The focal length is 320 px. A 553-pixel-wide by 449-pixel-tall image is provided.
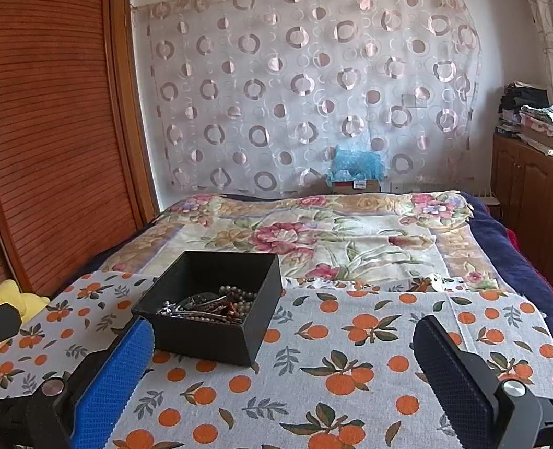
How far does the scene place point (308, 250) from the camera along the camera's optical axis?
3.540 feet

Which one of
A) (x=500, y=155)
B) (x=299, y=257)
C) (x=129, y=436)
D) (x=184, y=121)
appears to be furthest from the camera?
(x=184, y=121)

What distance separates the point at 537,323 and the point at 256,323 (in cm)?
31.3

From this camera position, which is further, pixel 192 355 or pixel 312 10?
pixel 312 10

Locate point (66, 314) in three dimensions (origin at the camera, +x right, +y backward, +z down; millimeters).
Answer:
(-311, -388, 131)

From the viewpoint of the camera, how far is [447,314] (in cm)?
31.1

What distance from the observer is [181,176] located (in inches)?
91.60

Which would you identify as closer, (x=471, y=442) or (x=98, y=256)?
(x=471, y=442)

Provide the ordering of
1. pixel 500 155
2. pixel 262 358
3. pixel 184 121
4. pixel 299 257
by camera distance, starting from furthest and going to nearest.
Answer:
pixel 184 121 > pixel 500 155 > pixel 299 257 > pixel 262 358

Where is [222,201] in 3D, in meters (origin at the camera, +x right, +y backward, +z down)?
(-0.262, -1.537, -0.112)

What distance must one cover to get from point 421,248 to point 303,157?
4.201 feet

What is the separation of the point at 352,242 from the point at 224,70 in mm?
1524

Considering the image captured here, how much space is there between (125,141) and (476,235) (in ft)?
4.919

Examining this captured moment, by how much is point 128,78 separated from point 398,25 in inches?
73.35

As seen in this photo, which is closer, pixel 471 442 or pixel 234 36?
pixel 471 442

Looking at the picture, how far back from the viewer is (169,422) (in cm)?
23.2

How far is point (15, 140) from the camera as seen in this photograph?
28.95 inches

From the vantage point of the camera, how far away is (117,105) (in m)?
1.217

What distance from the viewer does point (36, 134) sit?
2.693ft

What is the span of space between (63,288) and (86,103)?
70.8 centimetres

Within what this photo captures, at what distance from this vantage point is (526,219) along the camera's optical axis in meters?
1.419

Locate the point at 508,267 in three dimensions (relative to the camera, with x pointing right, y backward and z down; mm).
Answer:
(718, -803, 129)

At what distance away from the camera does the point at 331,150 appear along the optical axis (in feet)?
6.817
